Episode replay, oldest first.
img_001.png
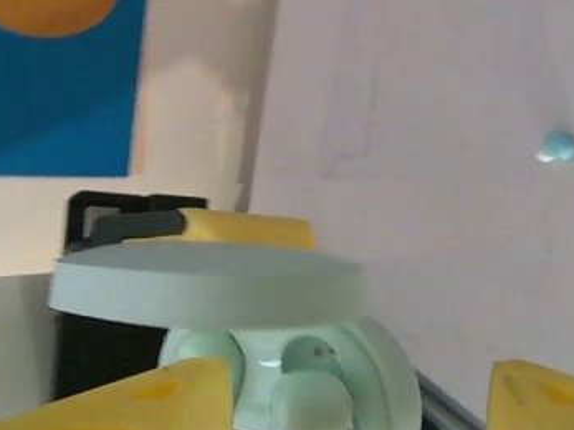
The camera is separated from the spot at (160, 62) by 72.4 centimeters.
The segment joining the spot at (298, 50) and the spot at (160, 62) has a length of 16.1 centimeters.
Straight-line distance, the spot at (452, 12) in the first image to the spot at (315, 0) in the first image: 20.3 centimeters.
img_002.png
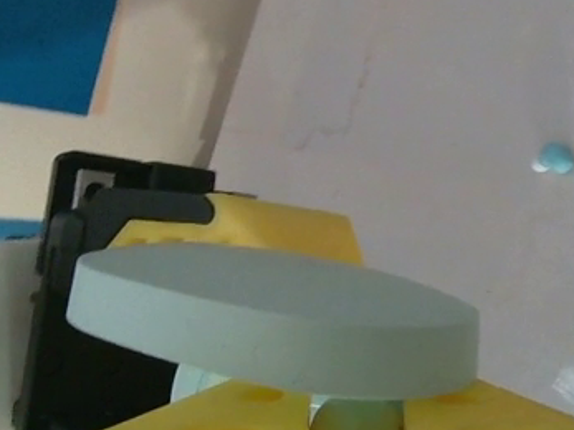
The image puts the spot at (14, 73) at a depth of 64.8 centimeters.
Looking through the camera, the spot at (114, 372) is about 19.4 centimeters away.
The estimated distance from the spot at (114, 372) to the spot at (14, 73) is 53.6 centimeters.
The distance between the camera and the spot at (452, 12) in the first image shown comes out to 47.7 centimeters.
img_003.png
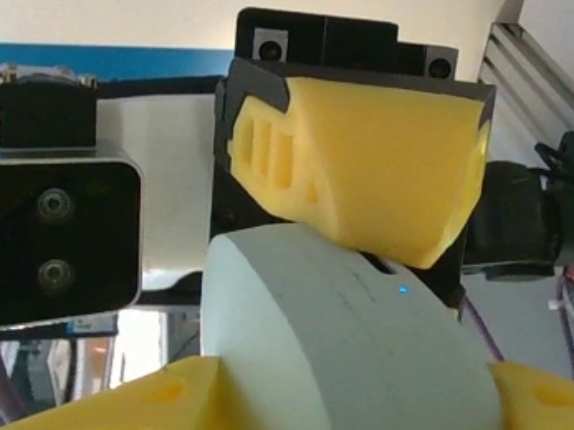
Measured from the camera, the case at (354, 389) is 7.4 centimeters away.
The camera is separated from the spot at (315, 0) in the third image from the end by 64.3 centimeters.
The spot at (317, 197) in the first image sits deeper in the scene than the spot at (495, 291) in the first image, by 19.7 centimeters.
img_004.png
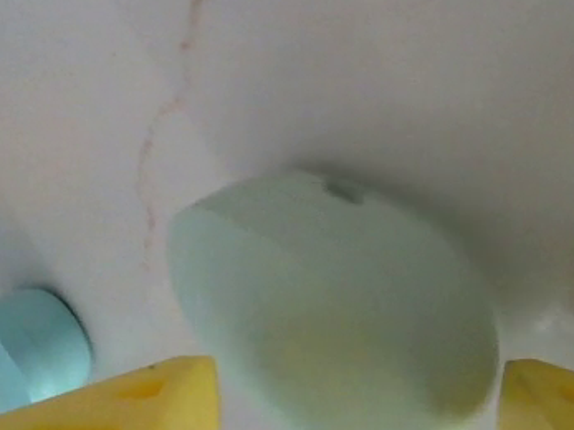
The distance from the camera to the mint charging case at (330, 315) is 8.7 centimeters.
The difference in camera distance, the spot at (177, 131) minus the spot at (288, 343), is 4.6 centimeters.
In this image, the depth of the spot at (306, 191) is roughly 9.9 centimeters.
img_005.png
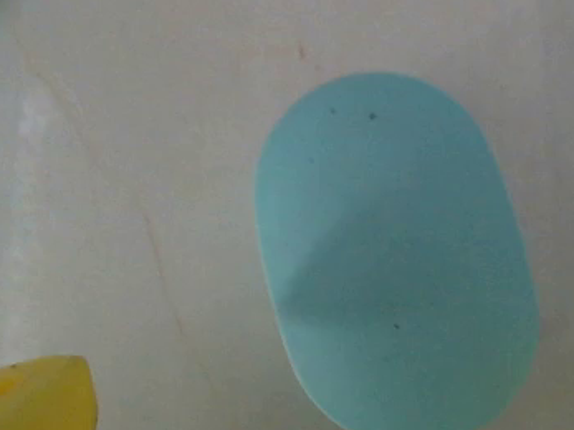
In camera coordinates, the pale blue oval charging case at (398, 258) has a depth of 9.8 centimeters.
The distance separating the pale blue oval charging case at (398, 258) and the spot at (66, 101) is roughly 7.8 centimeters.
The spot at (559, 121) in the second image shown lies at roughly 39.4 centimeters from the camera.
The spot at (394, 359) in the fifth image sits 9.8 centimeters from the camera.
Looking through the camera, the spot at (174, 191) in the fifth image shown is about 13.1 centimeters away.
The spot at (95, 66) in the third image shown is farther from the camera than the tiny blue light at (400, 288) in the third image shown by 63.4 centimeters.
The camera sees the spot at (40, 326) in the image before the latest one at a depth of 21.4 centimeters.
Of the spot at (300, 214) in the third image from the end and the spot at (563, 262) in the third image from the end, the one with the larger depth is the spot at (563, 262) in the third image from the end.
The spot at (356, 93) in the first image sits 58.4 centimeters from the camera.
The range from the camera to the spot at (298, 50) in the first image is 67.0 centimeters.
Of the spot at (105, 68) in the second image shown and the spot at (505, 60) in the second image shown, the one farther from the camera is the spot at (105, 68) in the second image shown.
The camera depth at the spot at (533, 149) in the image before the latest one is 8.7 centimeters.
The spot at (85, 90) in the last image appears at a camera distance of 13.5 centimeters.
